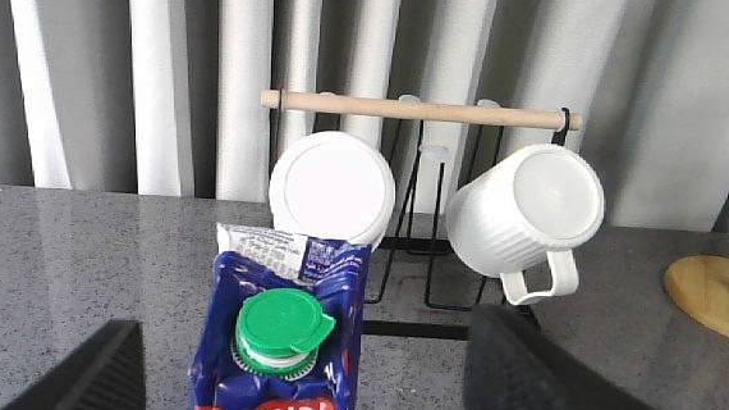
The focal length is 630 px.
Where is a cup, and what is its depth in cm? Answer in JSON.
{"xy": [522, 215], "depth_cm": 41.6}
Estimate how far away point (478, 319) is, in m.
0.106
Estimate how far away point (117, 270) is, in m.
0.548
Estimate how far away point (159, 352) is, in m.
0.467
